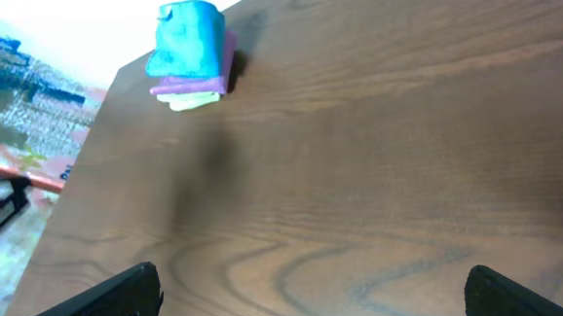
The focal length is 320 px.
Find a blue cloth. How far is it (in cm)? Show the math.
Position in the image: (187, 56)
Endpoints: (156, 38), (224, 40)
Size in the image = √((224 - 156)² + (40 - 38)²) = 68 px
Actual size ≈ 11.2 cm
Distance from the camera = focal length × actual size / size in the image = 320 × 11.2 / 68 = 52.7 cm
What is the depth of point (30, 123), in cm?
101.4
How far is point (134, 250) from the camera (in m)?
0.533
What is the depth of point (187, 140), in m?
0.577
